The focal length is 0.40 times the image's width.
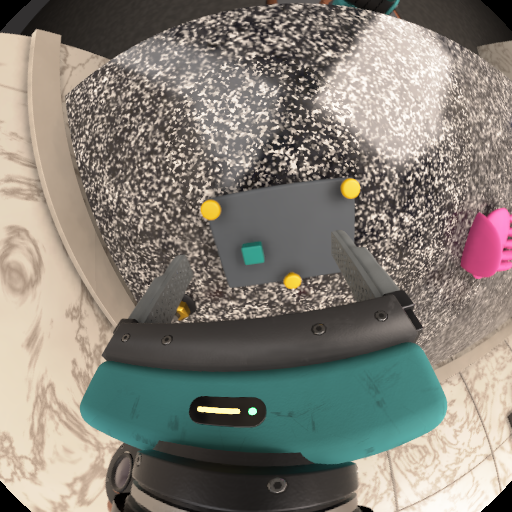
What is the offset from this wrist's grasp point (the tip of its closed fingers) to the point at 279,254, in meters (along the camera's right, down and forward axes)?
(0.035, -0.001, 0.164)

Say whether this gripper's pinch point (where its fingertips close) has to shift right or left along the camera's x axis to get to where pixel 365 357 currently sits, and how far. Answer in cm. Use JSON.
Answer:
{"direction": "right", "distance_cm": 2.7}

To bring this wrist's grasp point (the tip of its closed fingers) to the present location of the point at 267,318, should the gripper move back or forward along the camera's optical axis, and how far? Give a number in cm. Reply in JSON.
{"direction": "back", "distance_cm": 8.8}

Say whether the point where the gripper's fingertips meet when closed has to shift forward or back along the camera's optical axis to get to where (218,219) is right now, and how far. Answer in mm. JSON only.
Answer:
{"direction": "forward", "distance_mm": 138}

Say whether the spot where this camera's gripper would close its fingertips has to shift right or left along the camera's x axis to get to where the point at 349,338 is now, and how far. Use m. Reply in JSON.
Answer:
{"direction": "right", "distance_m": 0.025}

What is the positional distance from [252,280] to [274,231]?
9.5cm

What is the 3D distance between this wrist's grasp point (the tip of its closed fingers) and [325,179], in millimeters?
177

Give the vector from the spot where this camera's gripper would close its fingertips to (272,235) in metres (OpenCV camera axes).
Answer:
(0.023, -0.029, 0.148)

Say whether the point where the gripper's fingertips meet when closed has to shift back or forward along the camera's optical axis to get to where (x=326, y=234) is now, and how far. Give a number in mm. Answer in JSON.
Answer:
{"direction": "forward", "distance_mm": 144}

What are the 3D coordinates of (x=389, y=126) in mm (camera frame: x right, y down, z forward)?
(211, -205, 231)

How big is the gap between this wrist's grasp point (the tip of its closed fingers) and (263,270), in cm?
18.1

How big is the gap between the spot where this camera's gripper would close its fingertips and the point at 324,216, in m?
0.172

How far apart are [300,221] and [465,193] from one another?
399 mm

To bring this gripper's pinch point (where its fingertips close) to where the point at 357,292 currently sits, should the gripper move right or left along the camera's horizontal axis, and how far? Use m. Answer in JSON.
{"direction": "right", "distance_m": 0.053}

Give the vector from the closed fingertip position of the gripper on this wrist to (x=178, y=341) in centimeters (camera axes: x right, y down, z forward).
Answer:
(-2.7, 3.0, -9.1)

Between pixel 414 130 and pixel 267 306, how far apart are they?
440 mm

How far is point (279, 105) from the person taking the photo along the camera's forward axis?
0.234m

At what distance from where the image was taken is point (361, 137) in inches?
9.73

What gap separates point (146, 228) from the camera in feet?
1.099

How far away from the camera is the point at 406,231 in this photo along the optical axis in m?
0.318
